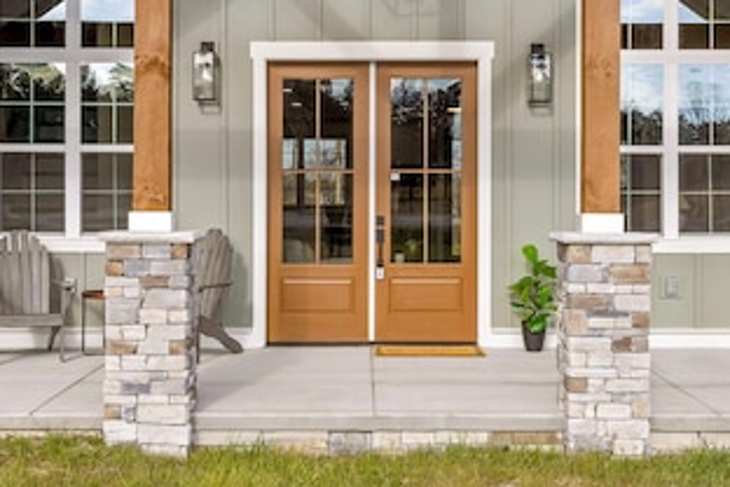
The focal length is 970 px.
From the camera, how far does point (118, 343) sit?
4.95 meters

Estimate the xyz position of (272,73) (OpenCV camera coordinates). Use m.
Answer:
(-0.70, -1.28, 7.29)

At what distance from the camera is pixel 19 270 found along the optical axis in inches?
279

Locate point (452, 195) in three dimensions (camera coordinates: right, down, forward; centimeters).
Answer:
(67, -37, 739)

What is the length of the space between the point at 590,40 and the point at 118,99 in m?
3.86

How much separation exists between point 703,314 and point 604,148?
2909 millimetres

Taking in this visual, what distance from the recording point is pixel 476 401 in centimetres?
543

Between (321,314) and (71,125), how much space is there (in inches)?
93.3

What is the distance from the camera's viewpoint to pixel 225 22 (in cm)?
723

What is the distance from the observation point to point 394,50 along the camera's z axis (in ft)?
23.7

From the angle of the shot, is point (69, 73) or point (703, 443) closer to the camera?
point (703, 443)

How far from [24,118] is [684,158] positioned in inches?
196

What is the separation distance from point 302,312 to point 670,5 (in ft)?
11.8

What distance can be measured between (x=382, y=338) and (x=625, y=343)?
2737mm

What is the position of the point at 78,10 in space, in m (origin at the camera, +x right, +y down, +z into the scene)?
(-2.16, -1.76, 7.27)

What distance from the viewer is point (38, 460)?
488 centimetres

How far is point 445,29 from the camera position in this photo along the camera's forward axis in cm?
724

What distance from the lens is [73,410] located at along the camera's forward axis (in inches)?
210

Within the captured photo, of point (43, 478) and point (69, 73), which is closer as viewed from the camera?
point (43, 478)

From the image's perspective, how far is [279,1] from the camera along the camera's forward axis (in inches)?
284
